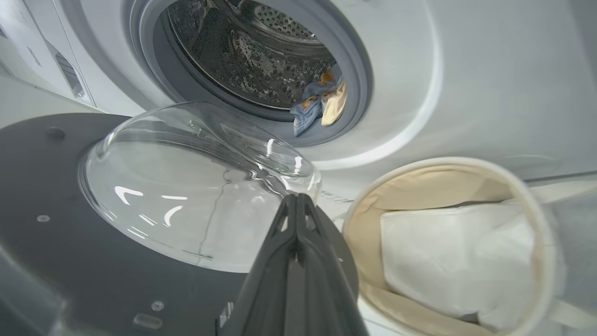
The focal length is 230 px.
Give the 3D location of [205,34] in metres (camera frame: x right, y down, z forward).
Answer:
(-0.201, -0.294, 0.502)

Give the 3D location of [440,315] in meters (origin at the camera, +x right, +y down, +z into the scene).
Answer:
(0.222, 0.228, 0.349)

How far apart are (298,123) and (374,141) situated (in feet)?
0.494

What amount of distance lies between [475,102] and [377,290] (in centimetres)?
32.9

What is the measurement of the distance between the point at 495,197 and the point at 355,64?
32.1cm

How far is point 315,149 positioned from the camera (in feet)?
1.562

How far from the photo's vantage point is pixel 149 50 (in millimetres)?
315

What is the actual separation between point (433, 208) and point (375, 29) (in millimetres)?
367

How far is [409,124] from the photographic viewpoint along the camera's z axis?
328mm

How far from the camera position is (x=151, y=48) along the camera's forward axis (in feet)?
1.035

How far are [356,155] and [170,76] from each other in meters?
0.358

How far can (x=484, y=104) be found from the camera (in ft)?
0.796

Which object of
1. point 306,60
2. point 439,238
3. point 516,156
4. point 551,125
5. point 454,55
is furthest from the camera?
point 306,60

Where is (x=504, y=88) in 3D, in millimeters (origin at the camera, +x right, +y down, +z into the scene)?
(203, -78, 217)

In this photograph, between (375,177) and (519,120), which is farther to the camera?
(375,177)

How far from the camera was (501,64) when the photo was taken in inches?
7.66

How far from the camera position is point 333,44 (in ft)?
0.765

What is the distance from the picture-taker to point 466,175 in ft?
1.126

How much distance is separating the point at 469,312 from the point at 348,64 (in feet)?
1.288

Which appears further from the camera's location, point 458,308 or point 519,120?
point 458,308

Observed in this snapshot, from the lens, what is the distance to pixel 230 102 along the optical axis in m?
0.464

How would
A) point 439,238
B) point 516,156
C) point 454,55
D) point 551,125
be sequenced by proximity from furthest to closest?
point 439,238
point 516,156
point 551,125
point 454,55

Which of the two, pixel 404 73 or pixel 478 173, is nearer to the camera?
pixel 404 73
